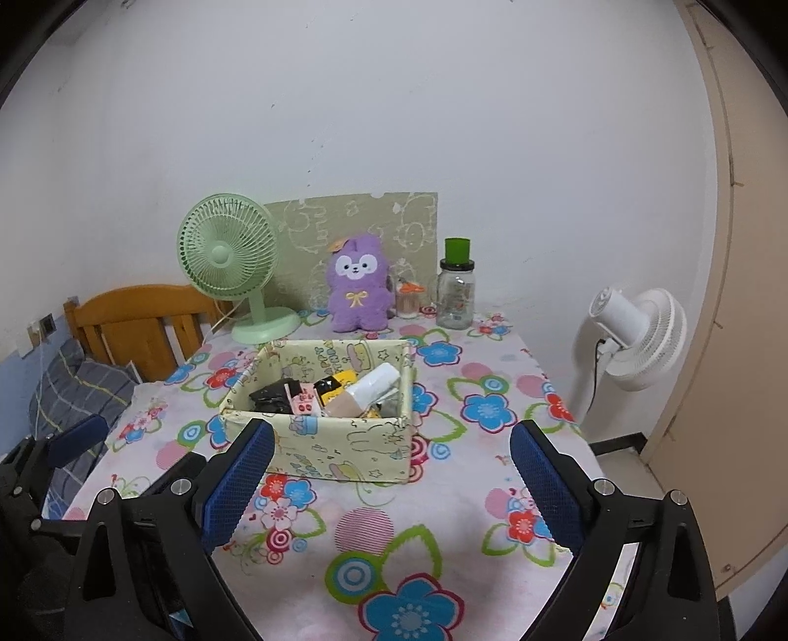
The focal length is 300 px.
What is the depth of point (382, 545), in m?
0.236
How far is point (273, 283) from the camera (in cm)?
74.3
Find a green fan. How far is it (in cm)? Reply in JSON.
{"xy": [228, 252], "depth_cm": 47.9}
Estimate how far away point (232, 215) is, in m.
0.458
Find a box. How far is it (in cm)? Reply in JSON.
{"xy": [370, 450], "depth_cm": 27.2}
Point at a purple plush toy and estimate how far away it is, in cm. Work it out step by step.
Location: (359, 301)
Opposite edges: (328, 285), (386, 281)
Apparent size = sqrt((386 - 328)^2 + (285 - 281)^2) = 58 px
Real size: about 12.5 cm
Distance from the camera = focal length * real size / apparent size = 300 * 12.5 / 58 = 64.7 cm
